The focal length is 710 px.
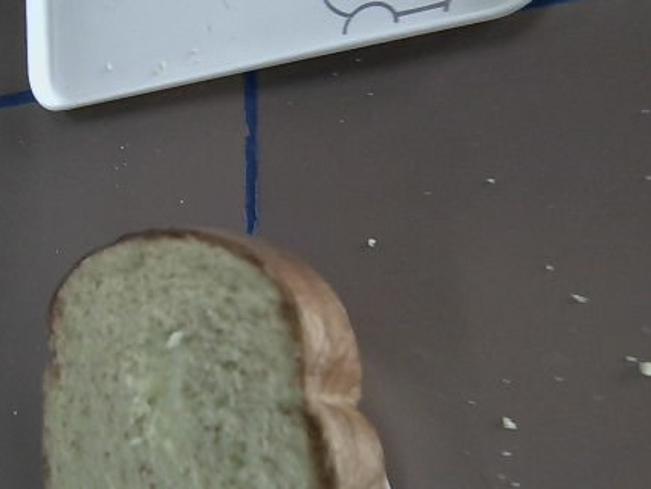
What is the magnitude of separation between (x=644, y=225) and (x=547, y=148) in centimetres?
5.1

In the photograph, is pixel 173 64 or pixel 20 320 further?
pixel 20 320

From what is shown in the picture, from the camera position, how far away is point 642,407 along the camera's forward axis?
30.5cm

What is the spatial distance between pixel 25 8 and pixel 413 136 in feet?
1.15

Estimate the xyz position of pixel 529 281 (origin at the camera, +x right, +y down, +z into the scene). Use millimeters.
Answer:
(92, 17, 329)

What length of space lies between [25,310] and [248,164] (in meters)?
0.25

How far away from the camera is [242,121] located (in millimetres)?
415

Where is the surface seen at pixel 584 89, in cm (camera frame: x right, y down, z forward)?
(11.1, -6.7, 31.4)

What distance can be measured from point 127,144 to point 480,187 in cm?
24.8

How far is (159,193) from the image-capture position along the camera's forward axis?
1.489 feet

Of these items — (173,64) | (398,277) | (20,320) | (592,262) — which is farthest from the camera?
(20,320)

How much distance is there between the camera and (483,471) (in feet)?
1.12

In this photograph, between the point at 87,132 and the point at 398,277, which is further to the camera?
the point at 87,132

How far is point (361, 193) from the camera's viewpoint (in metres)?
0.37

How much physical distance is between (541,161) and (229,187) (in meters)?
0.18

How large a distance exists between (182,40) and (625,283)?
0.29m

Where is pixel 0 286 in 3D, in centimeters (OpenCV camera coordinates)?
(-26.4, 3.4, 55.5)

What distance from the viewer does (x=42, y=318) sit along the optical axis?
1.721 ft

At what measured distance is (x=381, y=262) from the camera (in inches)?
14.51

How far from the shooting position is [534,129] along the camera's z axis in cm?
32.6

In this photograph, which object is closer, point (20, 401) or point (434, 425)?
point (434, 425)

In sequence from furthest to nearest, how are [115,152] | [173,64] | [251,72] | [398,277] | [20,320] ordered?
[20,320], [115,152], [173,64], [251,72], [398,277]

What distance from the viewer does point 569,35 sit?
1.039 feet
